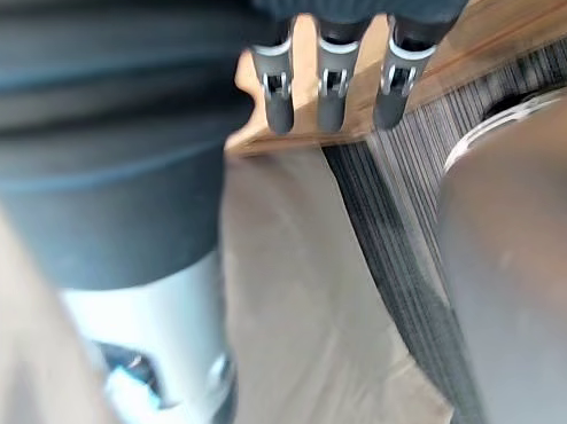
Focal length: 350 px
**Okay, the surface at (92, 336) versus the surface at (432, 102): which one's closer to the camera?**
the surface at (92, 336)

**what is distance of the surface at (414, 206) to the camera
In centimetres, please. A rough figure will do.**
roughly 65 centimetres

**Which one is closer up, the surface at (195, 253) or the surface at (122, 158)?**
the surface at (122, 158)

**the depth at the surface at (80, 104) (centimetres)? A rough figure will do.**
roughly 6 centimetres

